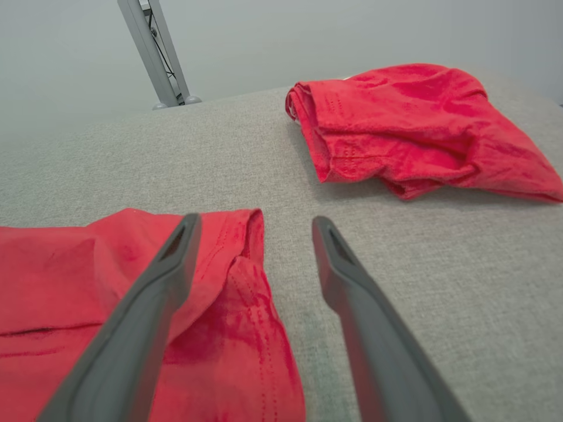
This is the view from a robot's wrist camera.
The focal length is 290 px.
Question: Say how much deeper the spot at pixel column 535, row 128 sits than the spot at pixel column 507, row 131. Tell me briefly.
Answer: About 6.2 cm.

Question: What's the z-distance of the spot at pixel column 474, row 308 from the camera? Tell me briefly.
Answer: Roughly 15.0 cm.

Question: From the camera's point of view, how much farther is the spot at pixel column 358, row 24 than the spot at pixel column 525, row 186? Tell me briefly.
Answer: It's 39.8 cm farther away.

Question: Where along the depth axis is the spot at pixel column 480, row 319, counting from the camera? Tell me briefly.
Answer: Its depth is about 14.6 cm.

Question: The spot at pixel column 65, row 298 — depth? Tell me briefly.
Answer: The depth is 15.5 cm.

